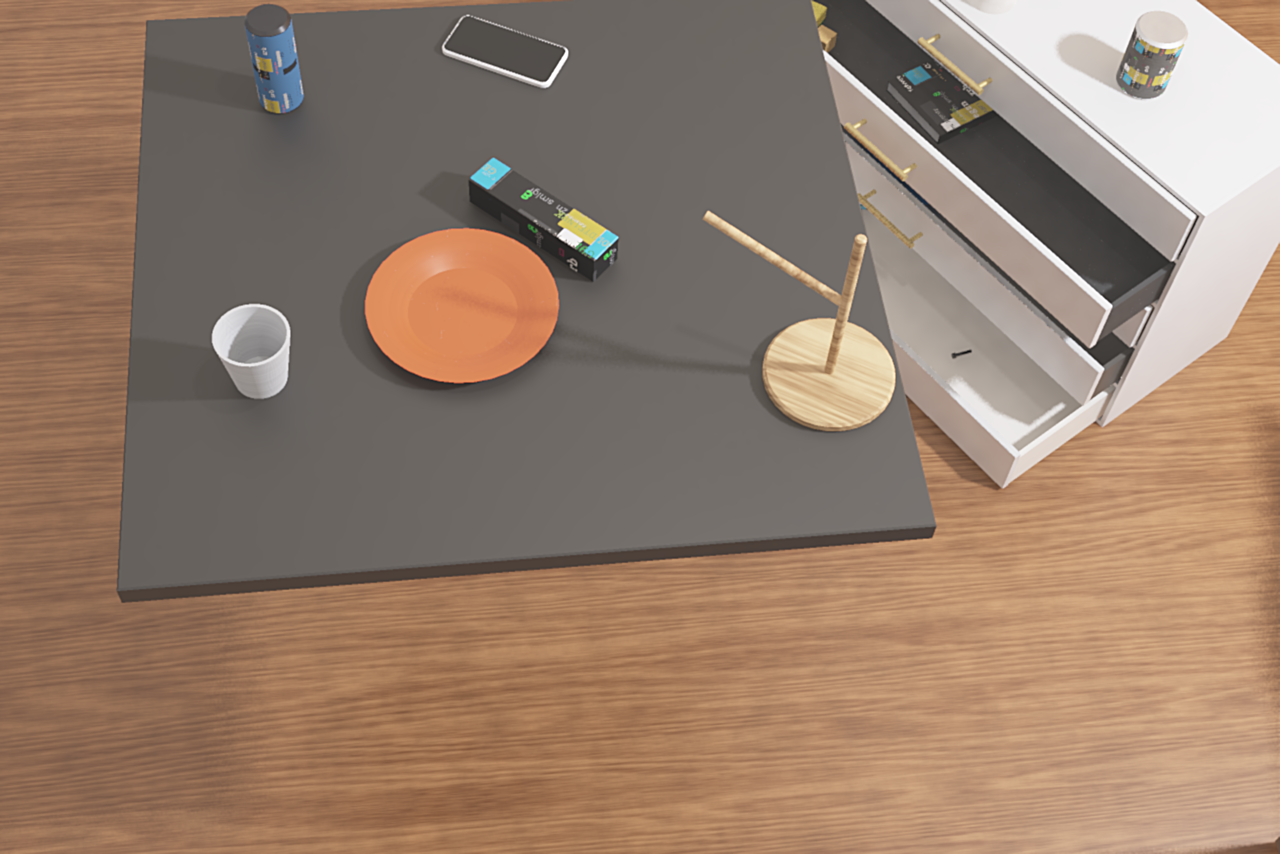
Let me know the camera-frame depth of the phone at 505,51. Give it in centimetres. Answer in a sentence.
The camera is 217 centimetres from the phone at 505,51.
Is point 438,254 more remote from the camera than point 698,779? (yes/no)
no
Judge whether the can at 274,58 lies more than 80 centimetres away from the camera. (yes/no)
yes
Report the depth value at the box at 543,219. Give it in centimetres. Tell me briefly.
198 centimetres.
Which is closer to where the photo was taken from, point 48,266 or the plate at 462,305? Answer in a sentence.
The plate at 462,305 is nearer.
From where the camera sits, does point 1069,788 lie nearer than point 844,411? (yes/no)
no
